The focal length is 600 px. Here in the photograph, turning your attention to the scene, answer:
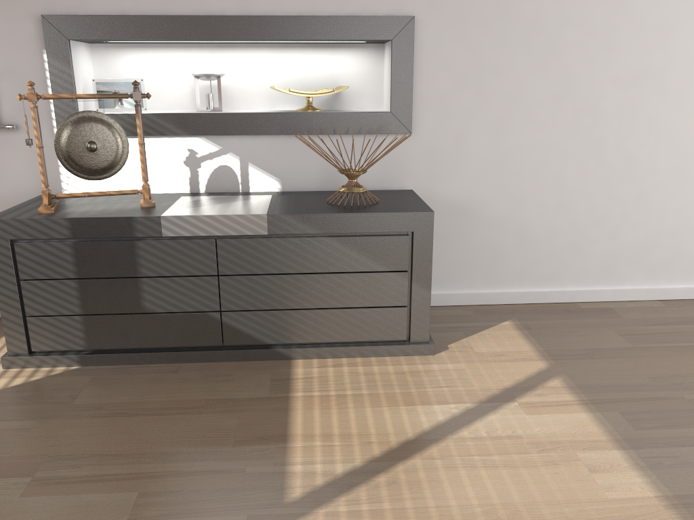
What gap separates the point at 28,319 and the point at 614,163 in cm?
270

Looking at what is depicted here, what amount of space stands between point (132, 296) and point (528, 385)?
1.56 meters

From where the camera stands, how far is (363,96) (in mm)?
2990

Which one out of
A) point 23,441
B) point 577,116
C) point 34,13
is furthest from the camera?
point 577,116

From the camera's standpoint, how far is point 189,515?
158cm

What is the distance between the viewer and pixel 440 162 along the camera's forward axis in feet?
9.38

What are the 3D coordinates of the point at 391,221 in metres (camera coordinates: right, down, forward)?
(0.17, -0.15, 2.35)

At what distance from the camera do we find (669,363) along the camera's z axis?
7.93 feet

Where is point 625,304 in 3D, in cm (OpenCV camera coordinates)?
(142, 23, 306)

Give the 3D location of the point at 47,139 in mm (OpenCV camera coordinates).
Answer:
(-1349, -543, 2710)

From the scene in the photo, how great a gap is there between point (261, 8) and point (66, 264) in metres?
1.35

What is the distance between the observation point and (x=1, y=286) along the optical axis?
91.2 inches

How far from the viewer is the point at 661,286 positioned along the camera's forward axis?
3117mm

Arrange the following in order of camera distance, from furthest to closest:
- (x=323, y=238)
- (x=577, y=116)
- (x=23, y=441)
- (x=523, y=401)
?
(x=577, y=116) → (x=323, y=238) → (x=523, y=401) → (x=23, y=441)

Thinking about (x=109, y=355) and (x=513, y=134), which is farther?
(x=513, y=134)

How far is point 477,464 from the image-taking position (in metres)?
1.79

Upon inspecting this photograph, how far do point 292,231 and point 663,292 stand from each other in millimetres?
2021

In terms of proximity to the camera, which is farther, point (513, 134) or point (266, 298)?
point (513, 134)

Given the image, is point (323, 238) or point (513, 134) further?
point (513, 134)

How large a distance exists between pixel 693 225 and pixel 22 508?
3098 mm

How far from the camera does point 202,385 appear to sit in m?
2.26

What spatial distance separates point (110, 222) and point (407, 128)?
136 centimetres

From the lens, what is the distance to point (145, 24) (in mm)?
2584
